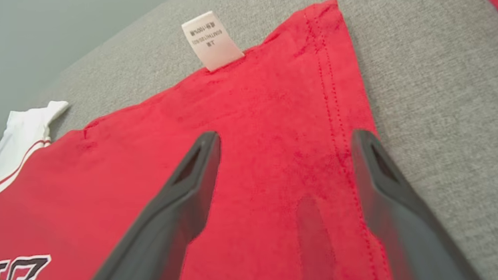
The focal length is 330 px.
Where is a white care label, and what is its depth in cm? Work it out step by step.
Pixel: (216, 49)
Edge pixels: (194, 18), (227, 64)
Span in pixels = sqrt((227 - 194)^2 + (64 - 18)^2) = 57 px
Actual span ≈ 3.4 cm
Depth = focal length * actual span / span in pixels = 330 * 3.4 / 57 = 19.7 cm
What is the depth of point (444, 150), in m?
0.126
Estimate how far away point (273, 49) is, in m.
0.186
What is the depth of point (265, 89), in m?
0.179
